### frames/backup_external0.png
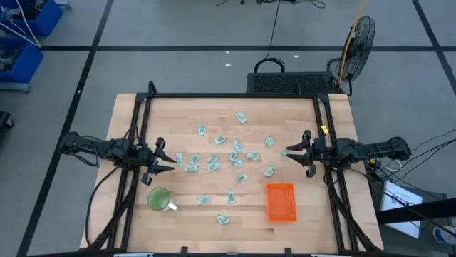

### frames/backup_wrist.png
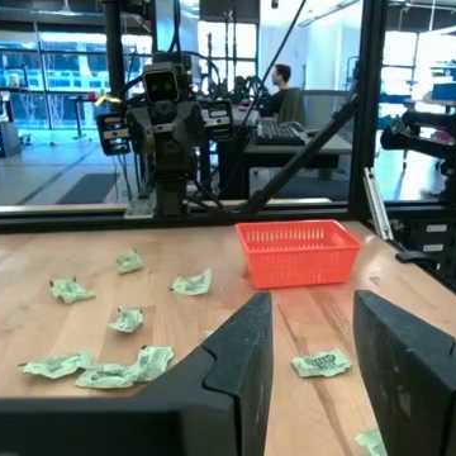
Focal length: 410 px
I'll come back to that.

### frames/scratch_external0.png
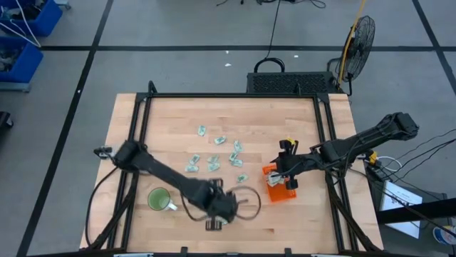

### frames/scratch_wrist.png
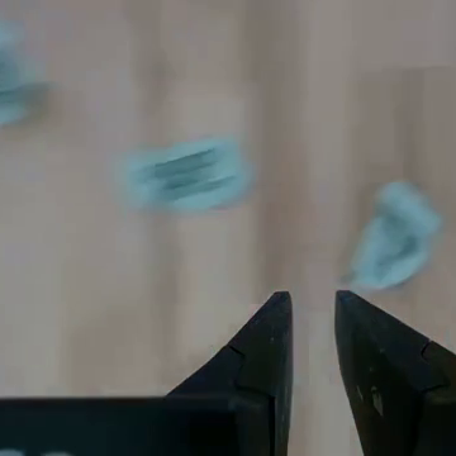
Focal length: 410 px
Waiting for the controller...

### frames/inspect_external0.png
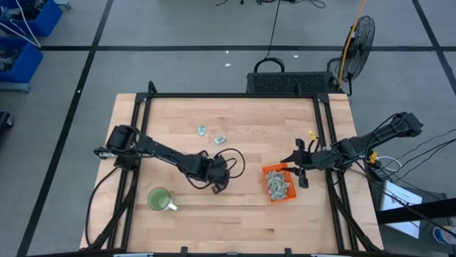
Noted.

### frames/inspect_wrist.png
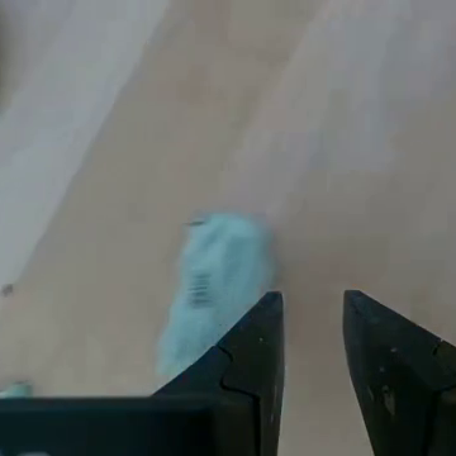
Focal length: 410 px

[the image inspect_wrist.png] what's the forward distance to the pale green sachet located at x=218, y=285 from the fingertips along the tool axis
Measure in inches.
In the gripper's forward direction, the gap from the tips to the pale green sachet located at x=218, y=285 measures 0.9 inches.

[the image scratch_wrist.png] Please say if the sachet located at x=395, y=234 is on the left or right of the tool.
In the photo, the sachet located at x=395, y=234 is found to the right of the gripper.

